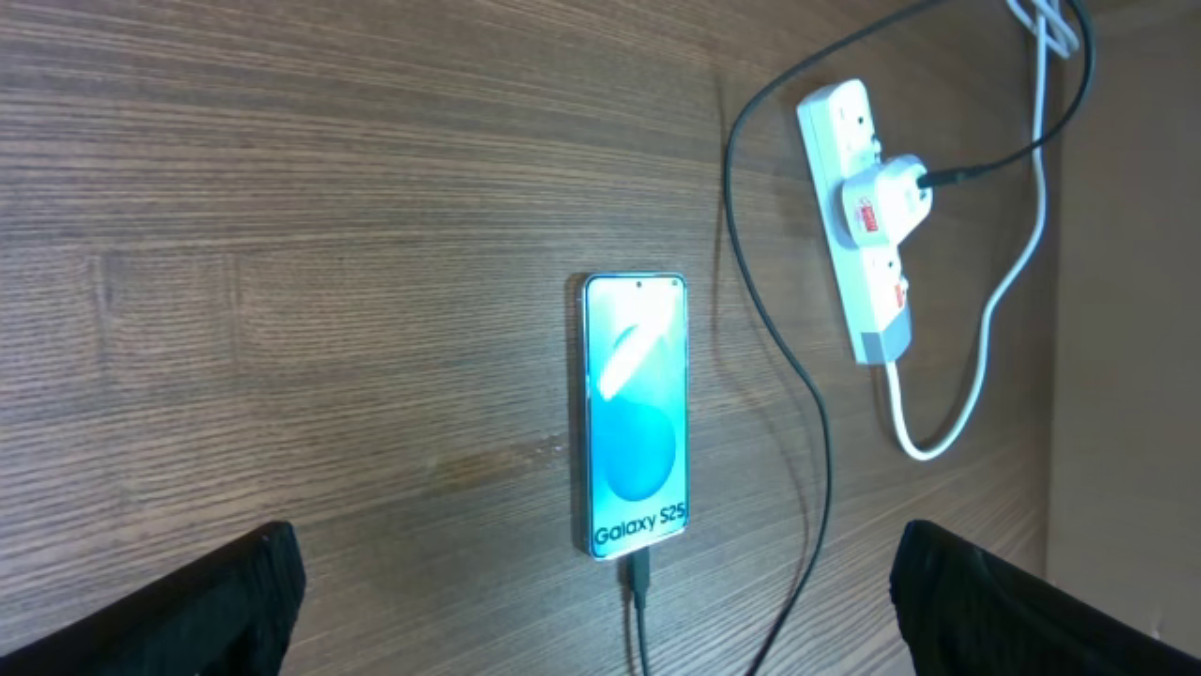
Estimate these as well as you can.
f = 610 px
Question: In the real world, how long is the phone, in m? Leave out the unit.
Answer: 0.146

Question: Which of the phone and the white adapter at (873, 203) is the camera farther from?
Answer: white adapter

